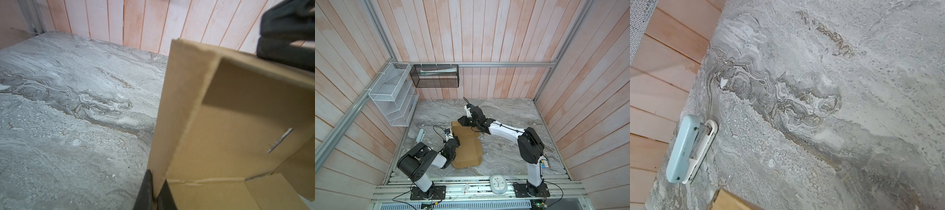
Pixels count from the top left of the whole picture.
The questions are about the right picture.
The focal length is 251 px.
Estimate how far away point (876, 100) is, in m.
0.254
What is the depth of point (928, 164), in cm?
20.7
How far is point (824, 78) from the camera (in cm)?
30.4
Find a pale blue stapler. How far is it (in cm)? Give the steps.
Pixel: (691, 150)
Opposite edges: (674, 183), (701, 122)
Apparent size = √((701 − 674)² + (183 − 122)²) = 67 px
Real size ≈ 10.1 cm
Depth = focal length × real size / apparent size = 251 × 10.1 / 67 = 37.8 cm
